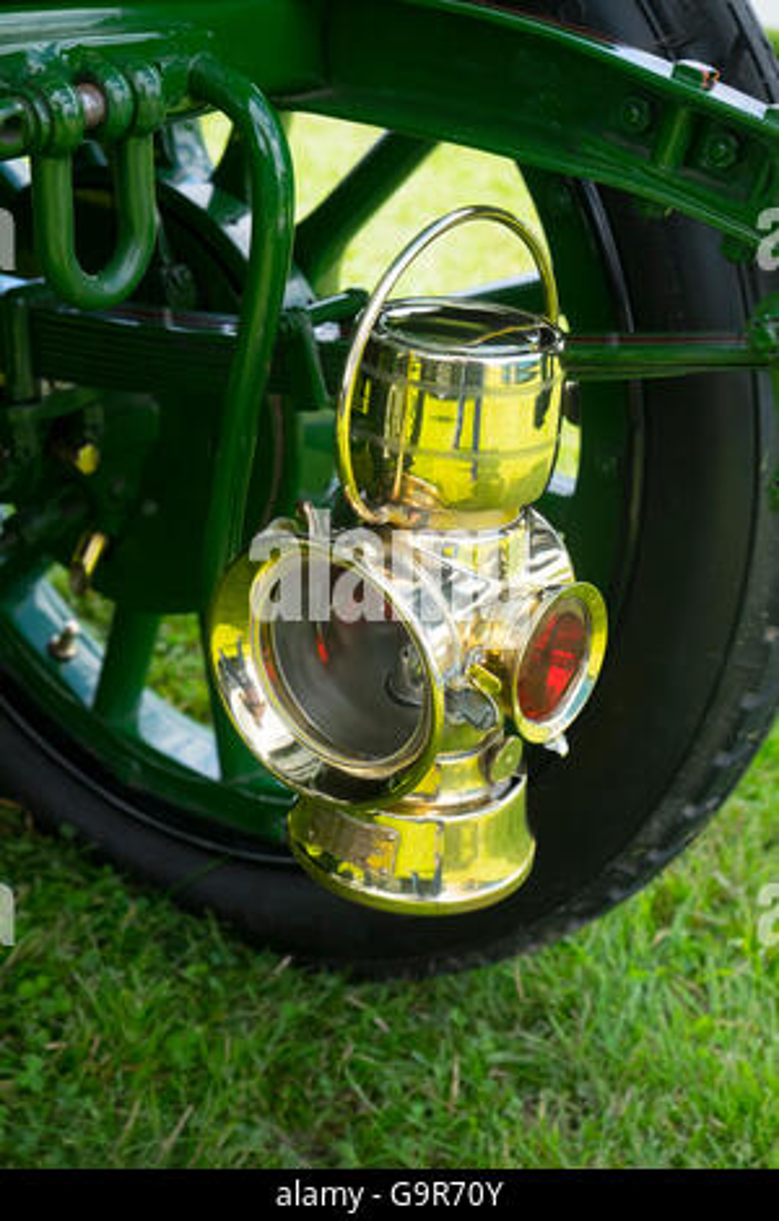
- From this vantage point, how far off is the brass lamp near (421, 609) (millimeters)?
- 898mm
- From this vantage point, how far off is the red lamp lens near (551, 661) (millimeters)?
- 953mm
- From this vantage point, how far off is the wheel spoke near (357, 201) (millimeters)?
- 1284mm
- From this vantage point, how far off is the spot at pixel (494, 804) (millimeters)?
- 977mm
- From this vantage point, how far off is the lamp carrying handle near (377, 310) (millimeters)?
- 902mm
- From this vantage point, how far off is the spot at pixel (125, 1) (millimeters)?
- 923mm
